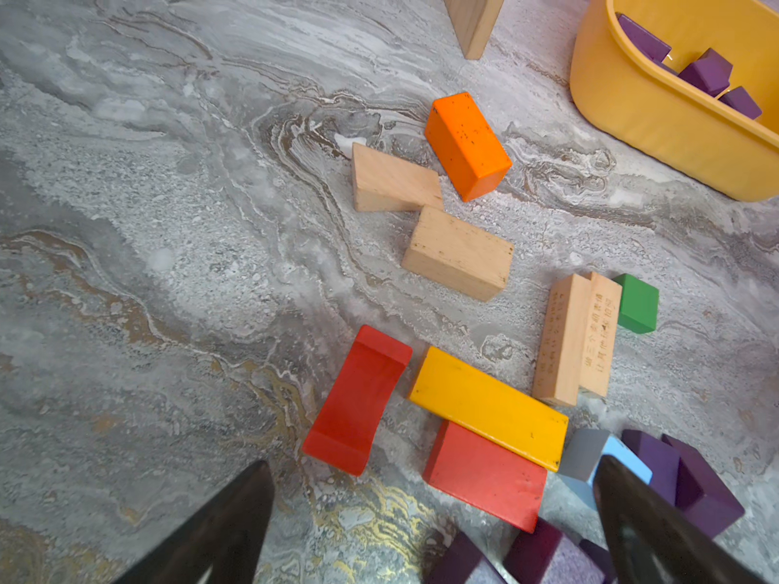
Which vertical edge of the picture, left or right, is nearest to the yellow storage bin near (x=751, y=159)? right
Suppose I flip the picture like a mirror. Where does the orange block near (x=459, y=135) land relative to the red arch block near (x=339, y=441): left or right? left
Suppose the orange block near (x=459, y=135) leans over sideways onto the red arch block near (x=339, y=441). Which side of the orange block near (x=459, y=135) should be propped, left or right, camera's view? left
Swinging the camera to the right, is the yellow storage bin near (x=751, y=159) lost from view later or earlier than the middle of the current shot? later
